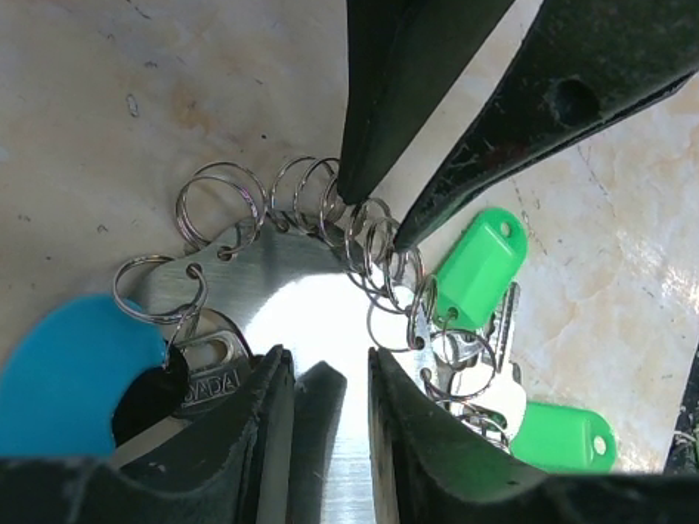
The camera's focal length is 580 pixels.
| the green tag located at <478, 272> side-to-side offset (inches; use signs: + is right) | 2 |
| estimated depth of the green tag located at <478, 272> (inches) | 7 |
